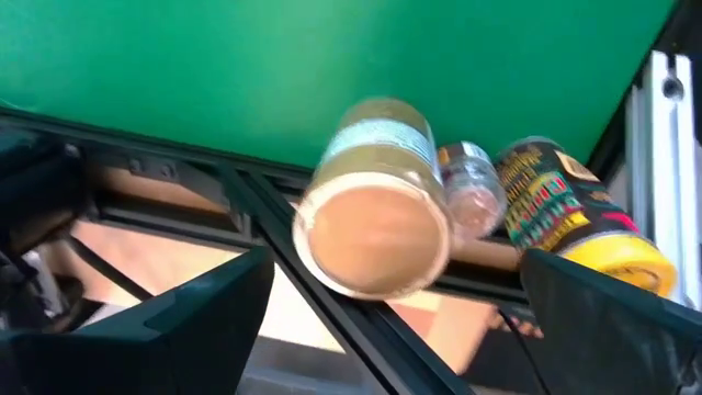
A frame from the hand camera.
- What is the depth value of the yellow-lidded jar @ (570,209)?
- about 15.4 cm
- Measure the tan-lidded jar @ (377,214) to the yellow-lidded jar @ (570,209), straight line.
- about 9.0 cm
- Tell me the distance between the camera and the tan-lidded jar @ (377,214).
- about 12.8 cm
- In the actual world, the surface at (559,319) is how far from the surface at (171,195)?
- about 26.1 cm
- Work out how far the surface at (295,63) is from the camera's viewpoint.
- about 21.2 cm
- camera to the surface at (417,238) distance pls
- about 13.1 cm
